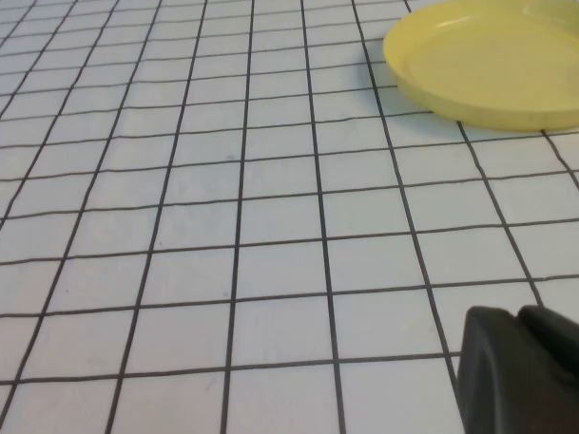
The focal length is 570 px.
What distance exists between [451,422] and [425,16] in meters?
0.360

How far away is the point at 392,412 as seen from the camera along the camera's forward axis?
23.8cm

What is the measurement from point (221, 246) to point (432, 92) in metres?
0.175

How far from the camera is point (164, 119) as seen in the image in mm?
443

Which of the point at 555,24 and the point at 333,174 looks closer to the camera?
the point at 333,174

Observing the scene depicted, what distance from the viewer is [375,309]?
0.915ft

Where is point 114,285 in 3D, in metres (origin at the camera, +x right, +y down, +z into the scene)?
(-0.095, 0.037, 0.312)

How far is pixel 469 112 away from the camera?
377 mm

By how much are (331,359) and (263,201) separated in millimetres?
122

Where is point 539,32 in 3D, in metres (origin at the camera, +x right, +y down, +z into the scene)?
(0.200, -0.147, 0.466)

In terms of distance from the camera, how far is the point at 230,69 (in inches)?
19.45

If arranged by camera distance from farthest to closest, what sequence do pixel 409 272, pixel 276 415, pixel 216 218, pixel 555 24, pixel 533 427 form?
pixel 555 24 → pixel 216 218 → pixel 409 272 → pixel 276 415 → pixel 533 427

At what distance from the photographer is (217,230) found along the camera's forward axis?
335 millimetres

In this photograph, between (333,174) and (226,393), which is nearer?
(226,393)

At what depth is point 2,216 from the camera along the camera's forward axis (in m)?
0.384

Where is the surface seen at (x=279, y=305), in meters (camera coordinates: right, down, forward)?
(-0.005, 0.045, 0.287)

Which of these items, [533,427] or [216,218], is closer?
[533,427]

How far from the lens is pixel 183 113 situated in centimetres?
44.8

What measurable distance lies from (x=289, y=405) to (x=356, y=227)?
0.378 ft

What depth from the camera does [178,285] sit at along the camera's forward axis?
0.305 metres

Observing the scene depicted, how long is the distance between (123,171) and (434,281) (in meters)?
0.223

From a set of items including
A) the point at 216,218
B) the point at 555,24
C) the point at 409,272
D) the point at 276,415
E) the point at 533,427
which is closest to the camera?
the point at 533,427
